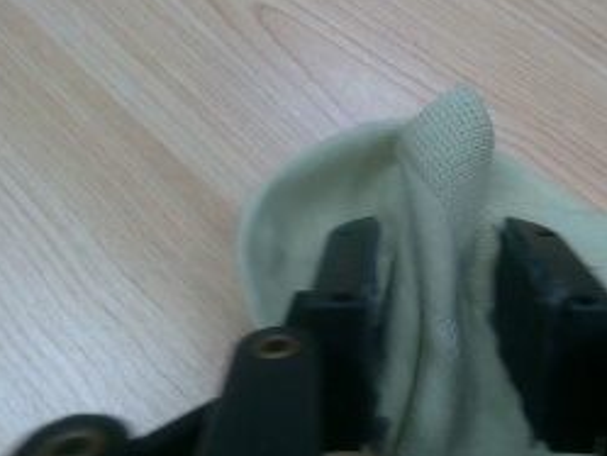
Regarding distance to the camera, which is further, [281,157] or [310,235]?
[281,157]

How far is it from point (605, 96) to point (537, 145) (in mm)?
27

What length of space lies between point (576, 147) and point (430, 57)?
0.046 m

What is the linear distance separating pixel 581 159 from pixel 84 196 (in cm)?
12.0

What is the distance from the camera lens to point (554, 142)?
0.128 metres

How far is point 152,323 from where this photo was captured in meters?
0.115

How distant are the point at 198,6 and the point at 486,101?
8.3 centimetres

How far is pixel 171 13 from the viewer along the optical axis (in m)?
0.153

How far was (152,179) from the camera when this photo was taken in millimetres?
130

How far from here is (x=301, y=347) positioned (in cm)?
6.8

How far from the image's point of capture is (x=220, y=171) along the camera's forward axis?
0.129 metres

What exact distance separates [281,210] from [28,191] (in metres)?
0.063

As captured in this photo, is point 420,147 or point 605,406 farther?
point 420,147

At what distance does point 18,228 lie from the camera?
0.415ft

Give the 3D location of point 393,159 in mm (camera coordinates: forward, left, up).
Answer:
(105, -18, 14)

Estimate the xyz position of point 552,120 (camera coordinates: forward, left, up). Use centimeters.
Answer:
(13.1, -6.5, 2.8)

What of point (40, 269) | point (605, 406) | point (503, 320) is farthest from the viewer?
point (40, 269)

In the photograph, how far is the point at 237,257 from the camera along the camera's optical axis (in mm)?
115

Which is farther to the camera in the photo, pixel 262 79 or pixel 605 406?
pixel 262 79

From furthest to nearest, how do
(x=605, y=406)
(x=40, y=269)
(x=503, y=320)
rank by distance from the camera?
(x=40, y=269) → (x=503, y=320) → (x=605, y=406)

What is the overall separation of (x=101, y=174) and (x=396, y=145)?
0.233ft

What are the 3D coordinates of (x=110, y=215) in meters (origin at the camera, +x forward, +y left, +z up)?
(0.127, 0.042, 0.003)

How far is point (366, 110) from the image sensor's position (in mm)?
135
